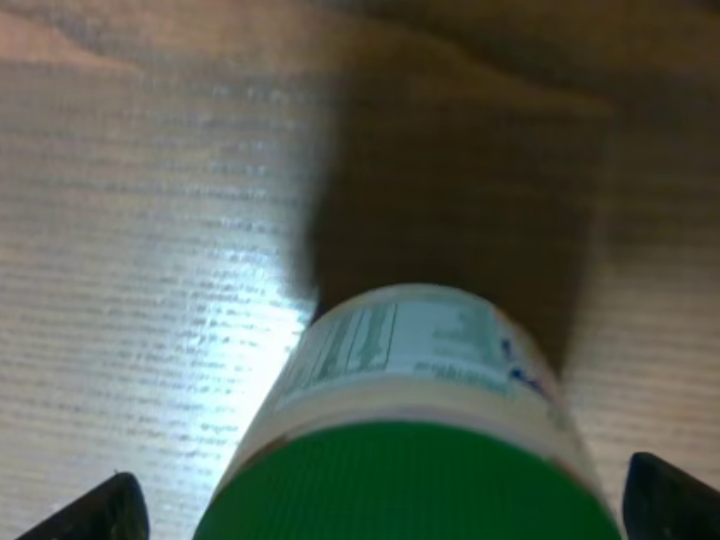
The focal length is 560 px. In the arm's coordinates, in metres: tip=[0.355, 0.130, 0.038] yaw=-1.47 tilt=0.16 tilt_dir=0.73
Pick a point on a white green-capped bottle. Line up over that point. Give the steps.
White green-capped bottle: pixel (411, 502)
Where the gripper would land: (390, 390)
Error right in the picture: about 0.007 m
Error up in the picture: about 0.020 m (measured parallel to the ground, though from here the point appears below the landing spot)
Picture right, in the arm's axes = (cos(yaw), sin(yaw)) = (cos(-1.47), sin(-1.47)) = (0.101, -0.995)
Picture up, in the arm's axes = (-sin(yaw), cos(yaw)) = (0.995, 0.101)
Move = error right * picture right + error up * picture up = 0.007 * (0.101, -0.995) + 0.020 * (0.995, 0.101) = (0.021, -0.005) m
New position = tip + move = (0.355, 0.130) + (0.021, -0.005) = (0.376, 0.125) m
Distance to move = sqrt(0.021^2 + (-0.005)^2) = 0.022 m
Lined up already (within 0.02 m)? 0.022 >= 0.02, so no
